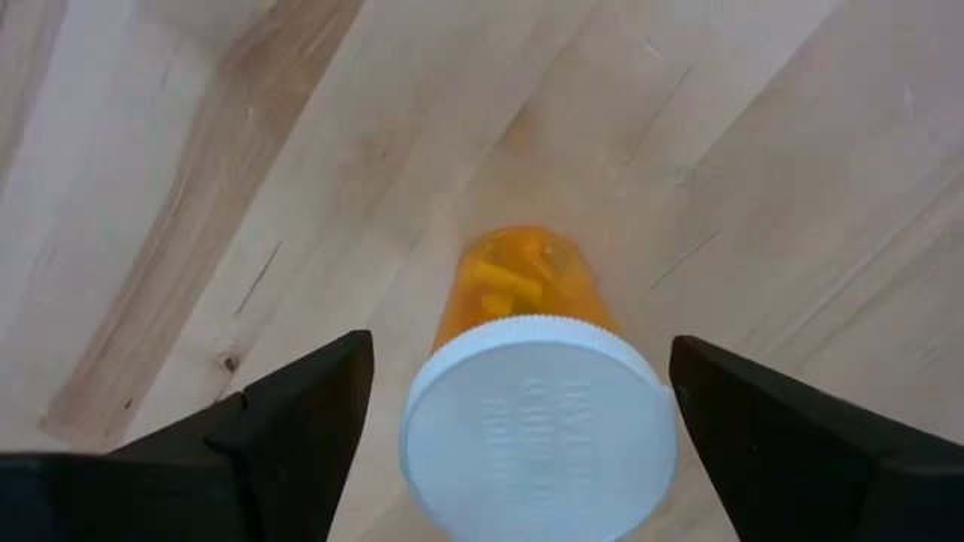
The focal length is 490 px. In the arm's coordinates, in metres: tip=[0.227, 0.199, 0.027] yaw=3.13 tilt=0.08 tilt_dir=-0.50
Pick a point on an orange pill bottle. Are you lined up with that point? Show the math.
Orange pill bottle: pixel (538, 437)
Spot straight below the gripper: (530, 360)
Gap right in the picture ≈ 0.001 m
Gap up in the picture ≈ 0.005 m (measured parallel to the ground, though from here the point appears below the landing spot)
Picture right, in the arm's axes = (cos(yaw), sin(yaw)) = (cos(3.13), sin(3.13)) = (-1.000, 0.012)
Picture up, in the arm's axes = (-sin(yaw), cos(yaw)) = (-0.012, -1.000)
Move = gap right × picture right + gap up × picture up = 0.001 × (-1.000, 0.012) + 0.005 × (-0.012, -1.000) = (-0.001, -0.005) m
Target = tip + move = (0.227, 0.199) + (-0.001, -0.005) = (0.226, 0.194) m
Length of the move = √((-0.001)² + (-0.005)²) = 0.005 m
Lined up (within 0.02 m)? 0.005 < 0.02, so yes
